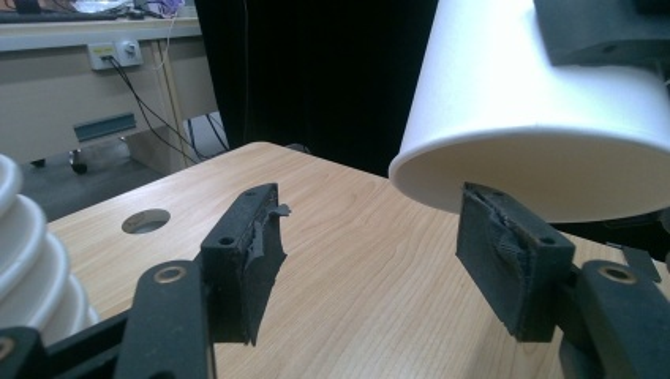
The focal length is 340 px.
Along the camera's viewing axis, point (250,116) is 1.45 m out.
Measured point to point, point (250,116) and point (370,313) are 1.30 m apart.
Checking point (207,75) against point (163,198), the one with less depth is point (163,198).
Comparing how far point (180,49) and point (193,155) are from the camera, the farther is point (193,155).
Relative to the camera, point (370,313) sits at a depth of 0.27 m.
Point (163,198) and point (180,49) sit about 1.25 m from each other.
